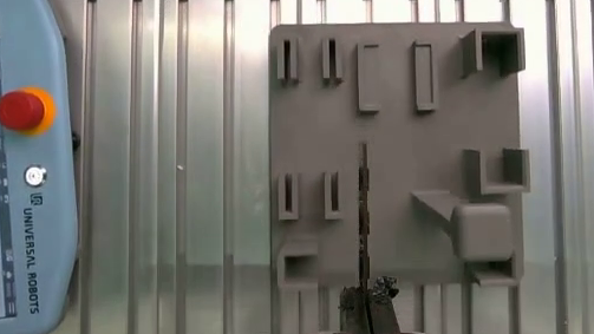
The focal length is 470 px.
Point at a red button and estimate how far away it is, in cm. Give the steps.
Position in the image: (20, 109)
Edge pixels: (20, 91), (20, 130)
Span in the image = 130 - 91 = 39 px
Physical span ≈ 2.8 cm
Distance = focal length × physical span / span in the image = 470 × 2.8 / 39 = 33.7 cm
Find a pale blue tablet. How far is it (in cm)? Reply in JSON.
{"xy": [6, 223], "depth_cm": 35.6}
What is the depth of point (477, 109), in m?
0.389
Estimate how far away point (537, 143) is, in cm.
39.5
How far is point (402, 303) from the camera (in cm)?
38.8
